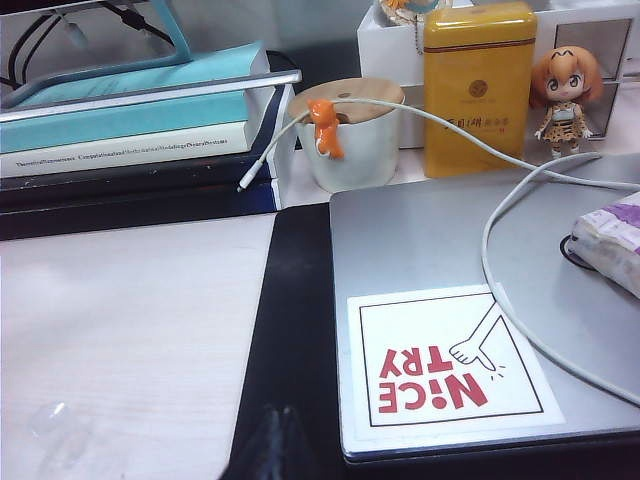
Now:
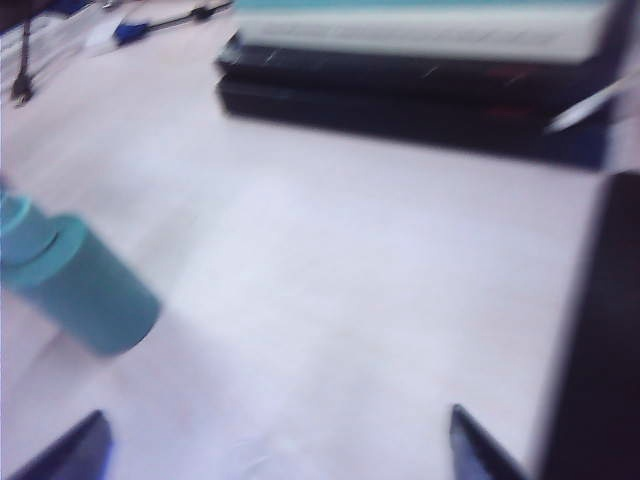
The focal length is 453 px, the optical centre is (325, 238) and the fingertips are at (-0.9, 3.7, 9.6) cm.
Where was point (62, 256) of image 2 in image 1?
out of view
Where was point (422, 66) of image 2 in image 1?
[149, 168]
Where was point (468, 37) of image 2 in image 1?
[174, 146]
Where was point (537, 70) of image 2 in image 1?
[225, 157]
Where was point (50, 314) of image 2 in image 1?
out of view
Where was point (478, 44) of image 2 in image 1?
[181, 150]
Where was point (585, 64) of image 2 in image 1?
[251, 149]
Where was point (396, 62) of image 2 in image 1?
[129, 169]
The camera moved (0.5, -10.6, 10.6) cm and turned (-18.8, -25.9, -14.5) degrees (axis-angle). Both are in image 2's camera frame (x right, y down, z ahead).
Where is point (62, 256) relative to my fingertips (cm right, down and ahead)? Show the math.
In image 1: out of view, so can't triangulate
Depth by eye: about 20.2 cm
Right of the camera = (x - centre x) * depth / focal length = (62 - 325) * 20.2 / 453 = -11.7 cm
Down from the camera = (y - centre y) * depth / focal length = (256 - 238) * 20.2 / 453 = 0.8 cm
Offset = (right, down, depth) - fingertips = (-11.7, 0.8, 20.2) - (-0.9, 3.7, 9.6) = (-10.8, -2.9, 10.6) cm
Between the fingers? no
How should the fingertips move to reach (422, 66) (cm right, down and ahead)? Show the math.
In image 1: (149, 168)
Lens distortion: small
With the camera's turn undone = (149, 168) rotated by (18.8, 25.9, 14.5) degrees = (398, -9)
Disparity in y = -9 - 66 = -75 px
Pixels from centre = -9 - 238 = -247 px
Depth = (focal length * move down - pixels from centre * move ahead) / disparity = (453 * (-10.6) - (-247) * 10.6) / (-75) = (-4801.8 - (-2618.2)) / (-75) = -2183.6 / (-75) = 29.1 cm
Right of the camera = (x - centre x) * depth / focal length = (422 - 325) * 29.1 / 453 = 6.2 cm
Down from the camera = (y - centre y) * depth / focal length = (66 - 238) * 29.1 / 453 = -11.0 cm
Offset = (right, down, depth) - fingertips = (6.2, -11.0, 29.1) - (-0.9, 3.7, 9.6) = (7.1, -14.7, 19.5) cm
Between the fingers? no
